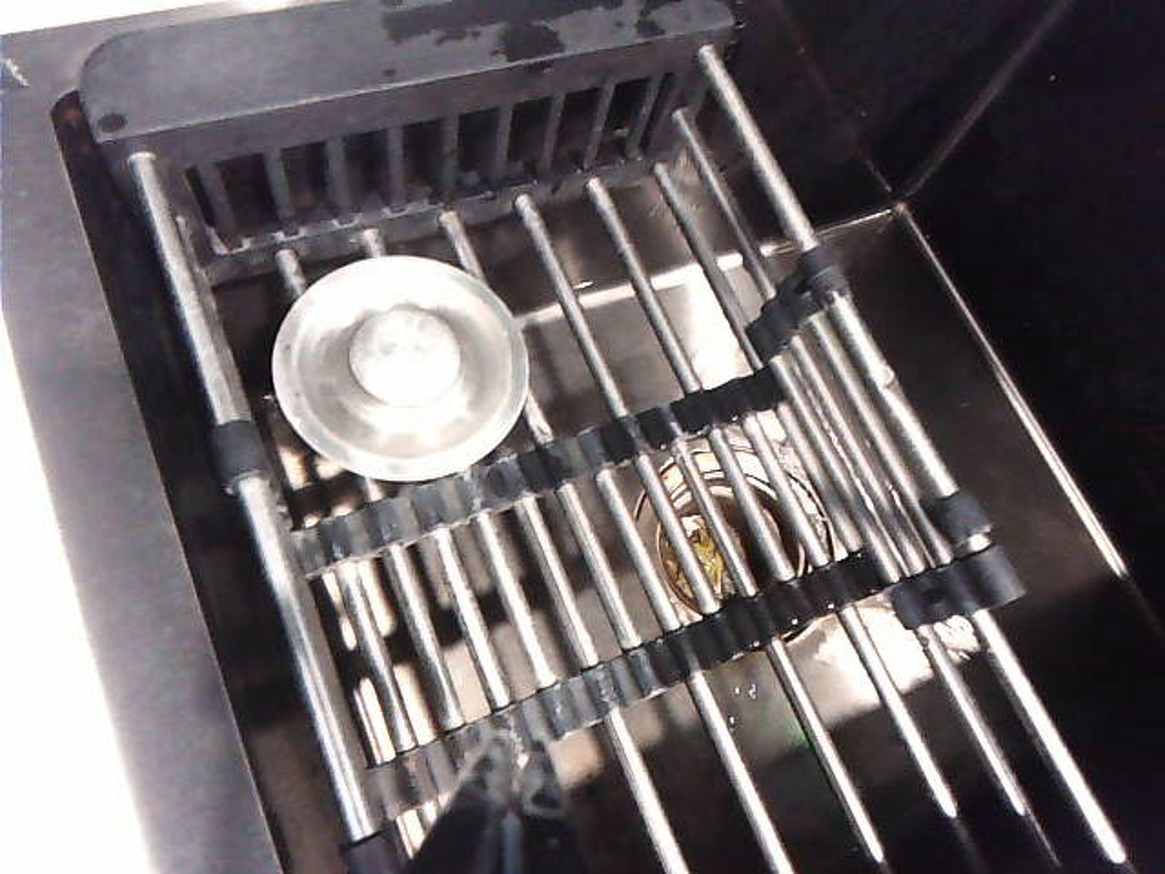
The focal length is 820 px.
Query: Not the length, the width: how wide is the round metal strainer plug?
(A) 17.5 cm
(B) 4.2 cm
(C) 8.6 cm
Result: (C) 8.6 cm
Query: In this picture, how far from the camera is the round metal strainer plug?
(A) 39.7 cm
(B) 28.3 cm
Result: (B) 28.3 cm
